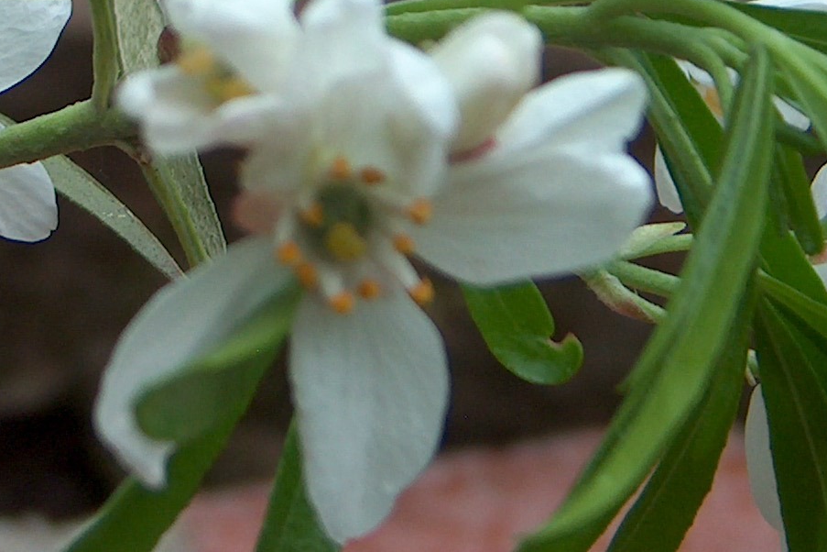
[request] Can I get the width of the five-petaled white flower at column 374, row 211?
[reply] 34 mm.
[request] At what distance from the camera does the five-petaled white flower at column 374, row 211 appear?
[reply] 163 mm.
